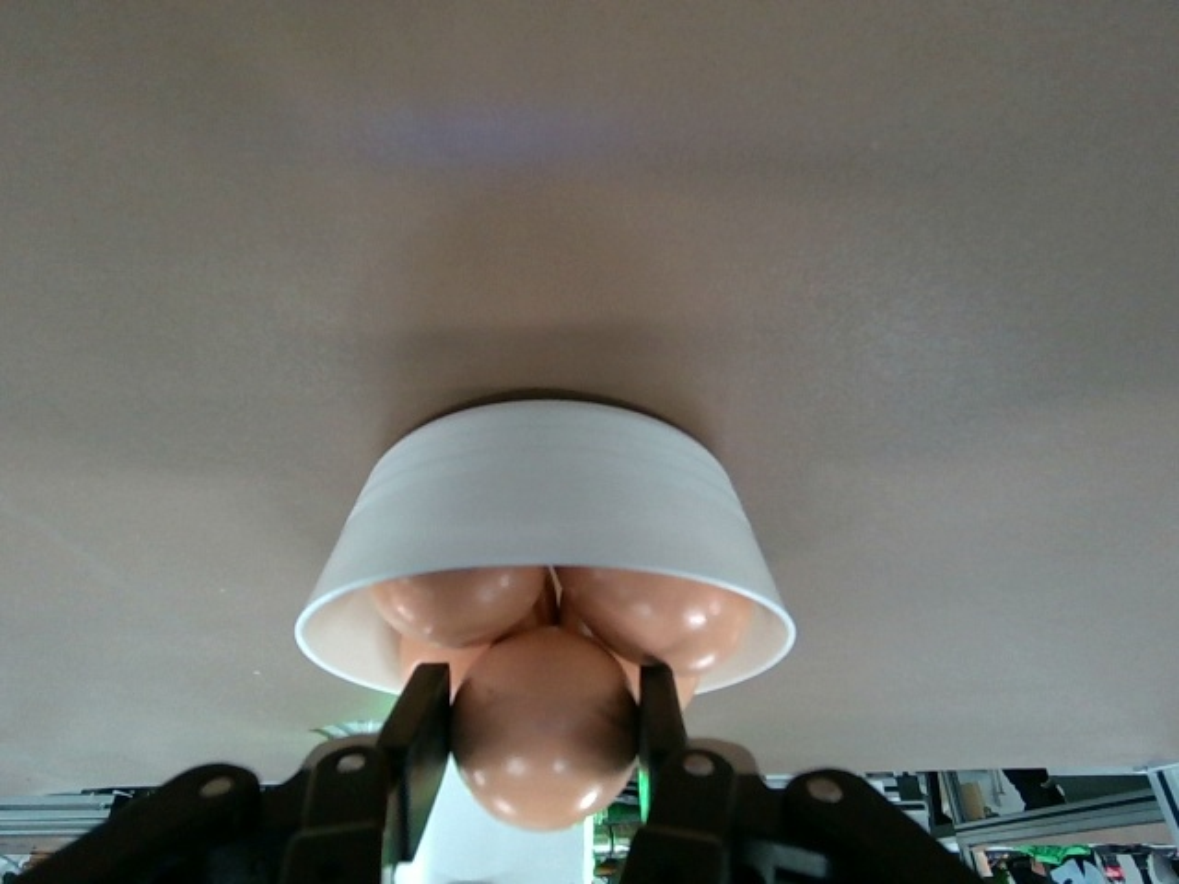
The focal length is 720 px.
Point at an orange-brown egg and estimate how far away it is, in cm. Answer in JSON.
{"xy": [677, 621], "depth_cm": 14.2}
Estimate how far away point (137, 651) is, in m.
0.31
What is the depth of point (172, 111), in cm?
9.9
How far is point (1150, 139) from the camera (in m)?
0.11
